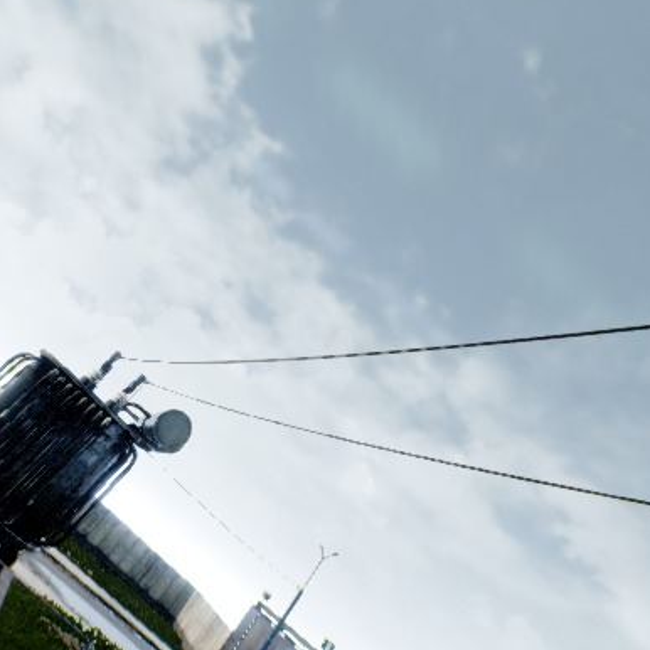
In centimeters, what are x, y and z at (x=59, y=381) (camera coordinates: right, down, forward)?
(-525, 111, 1029)

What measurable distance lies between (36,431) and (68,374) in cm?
130

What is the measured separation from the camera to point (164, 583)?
48.4 meters

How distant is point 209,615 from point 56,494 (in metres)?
38.7

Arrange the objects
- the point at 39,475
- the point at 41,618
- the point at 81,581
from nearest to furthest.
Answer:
the point at 39,475 → the point at 41,618 → the point at 81,581

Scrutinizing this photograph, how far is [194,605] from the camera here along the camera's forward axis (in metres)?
46.9

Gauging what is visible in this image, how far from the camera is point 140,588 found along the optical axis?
4752cm

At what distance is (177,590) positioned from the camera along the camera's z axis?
4883 cm

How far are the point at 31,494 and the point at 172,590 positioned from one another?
44.4m

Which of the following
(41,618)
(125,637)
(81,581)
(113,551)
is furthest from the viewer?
(113,551)

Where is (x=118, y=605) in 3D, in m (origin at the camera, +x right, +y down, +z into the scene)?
(-14.24, 19.04, 36.62)

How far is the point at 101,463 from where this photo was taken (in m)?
10.9

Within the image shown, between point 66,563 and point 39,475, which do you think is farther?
point 66,563

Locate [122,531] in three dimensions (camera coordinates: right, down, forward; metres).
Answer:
(-18.32, 18.33, 47.65)

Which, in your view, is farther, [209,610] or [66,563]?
[209,610]

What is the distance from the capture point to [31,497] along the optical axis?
31.9ft

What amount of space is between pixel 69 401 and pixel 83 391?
64 cm

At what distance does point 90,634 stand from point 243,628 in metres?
19.1

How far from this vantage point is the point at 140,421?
13.7 m

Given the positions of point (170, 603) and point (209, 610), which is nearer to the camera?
point (209, 610)

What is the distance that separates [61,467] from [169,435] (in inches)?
83.8

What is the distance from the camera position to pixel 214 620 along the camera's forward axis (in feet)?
138

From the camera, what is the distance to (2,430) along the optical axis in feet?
31.9
